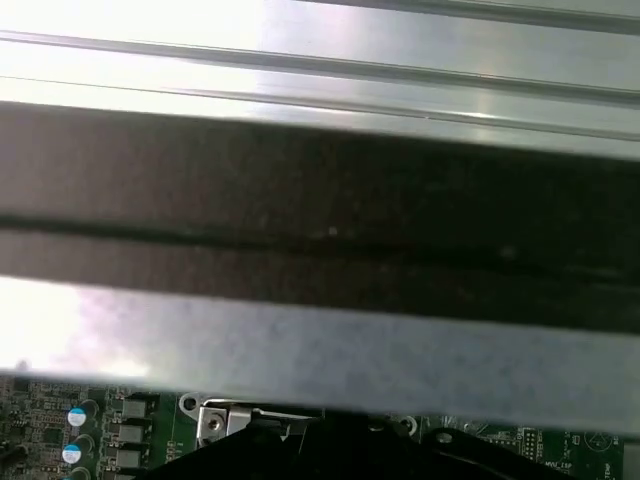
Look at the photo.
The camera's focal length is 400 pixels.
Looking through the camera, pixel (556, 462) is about 171 mm away.
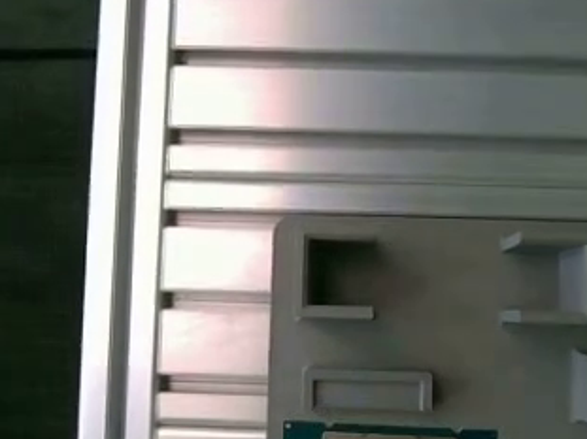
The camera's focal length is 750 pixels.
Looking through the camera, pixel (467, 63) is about 366 mm away.
